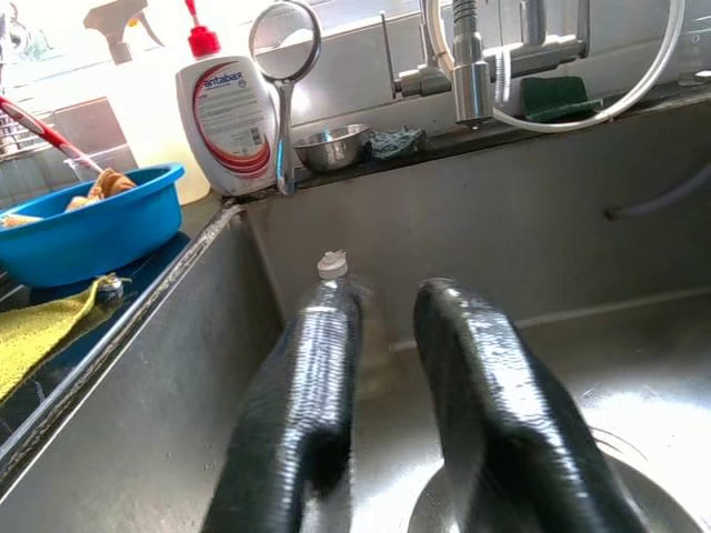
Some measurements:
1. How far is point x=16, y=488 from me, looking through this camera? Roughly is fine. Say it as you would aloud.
six inches
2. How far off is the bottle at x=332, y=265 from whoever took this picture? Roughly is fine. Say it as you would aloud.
seventeen inches
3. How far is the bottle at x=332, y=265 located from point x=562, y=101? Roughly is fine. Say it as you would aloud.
twelve inches
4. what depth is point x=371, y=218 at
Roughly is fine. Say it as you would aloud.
nineteen inches
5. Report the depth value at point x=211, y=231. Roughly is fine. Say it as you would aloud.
fifteen inches
